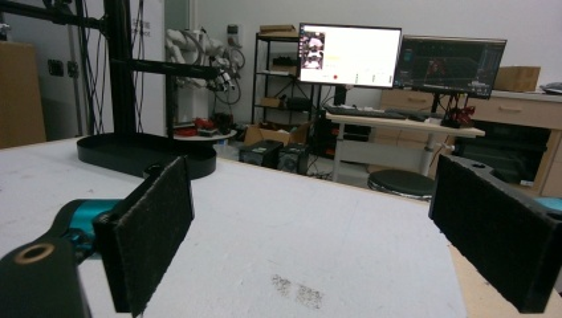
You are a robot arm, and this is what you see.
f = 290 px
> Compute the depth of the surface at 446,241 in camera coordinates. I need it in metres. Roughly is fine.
I'd say 0.4 m.
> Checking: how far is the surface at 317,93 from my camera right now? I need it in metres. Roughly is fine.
About 3.2 m from the camera.
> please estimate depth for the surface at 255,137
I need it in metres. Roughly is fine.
I'd estimate 2.9 m.
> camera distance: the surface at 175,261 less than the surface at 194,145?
Yes
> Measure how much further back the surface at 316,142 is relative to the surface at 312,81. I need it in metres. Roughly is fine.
Estimated 1.2 m.
